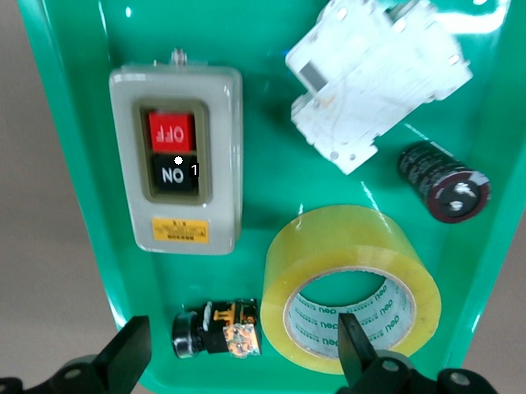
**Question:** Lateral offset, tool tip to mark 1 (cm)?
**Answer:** 3.2 cm to the left

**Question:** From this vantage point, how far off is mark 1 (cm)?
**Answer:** 15.3 cm

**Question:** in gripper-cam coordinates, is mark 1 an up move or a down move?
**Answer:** up

